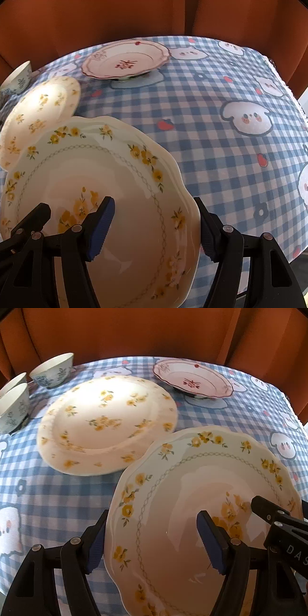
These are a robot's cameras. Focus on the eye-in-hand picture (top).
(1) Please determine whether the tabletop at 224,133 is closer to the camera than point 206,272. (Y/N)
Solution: N
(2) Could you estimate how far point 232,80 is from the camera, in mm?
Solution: ~253 millimeters
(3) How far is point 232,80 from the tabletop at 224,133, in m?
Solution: ~0.157 meters
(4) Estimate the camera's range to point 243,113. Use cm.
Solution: ~21.2 centimeters
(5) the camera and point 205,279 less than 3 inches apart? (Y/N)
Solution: N
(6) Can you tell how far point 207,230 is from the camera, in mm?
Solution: ~73 millimeters
